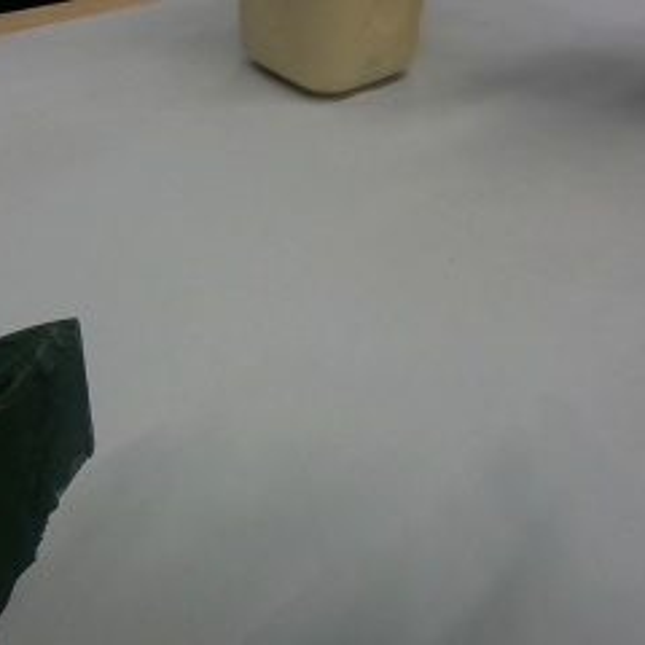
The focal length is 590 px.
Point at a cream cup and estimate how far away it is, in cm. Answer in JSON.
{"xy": [334, 47], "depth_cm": 29.4}
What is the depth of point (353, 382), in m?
0.183
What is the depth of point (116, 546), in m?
0.143
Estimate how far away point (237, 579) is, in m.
0.139
